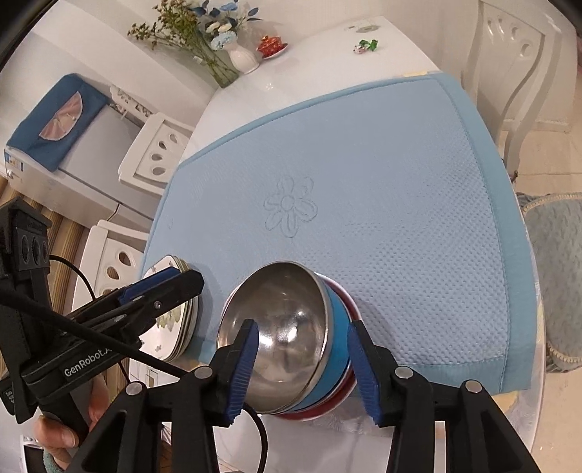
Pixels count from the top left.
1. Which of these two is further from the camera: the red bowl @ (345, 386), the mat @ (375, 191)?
the mat
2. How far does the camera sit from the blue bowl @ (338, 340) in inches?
around 6.0 in
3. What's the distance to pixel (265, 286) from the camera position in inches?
around 7.7 in
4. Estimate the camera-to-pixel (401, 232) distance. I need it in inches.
around 9.6 in
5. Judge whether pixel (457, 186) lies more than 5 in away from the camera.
yep
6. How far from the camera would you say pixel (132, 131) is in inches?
around 42.8 in
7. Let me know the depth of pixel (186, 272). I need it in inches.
around 6.1 in
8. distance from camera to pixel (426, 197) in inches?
around 9.6 in
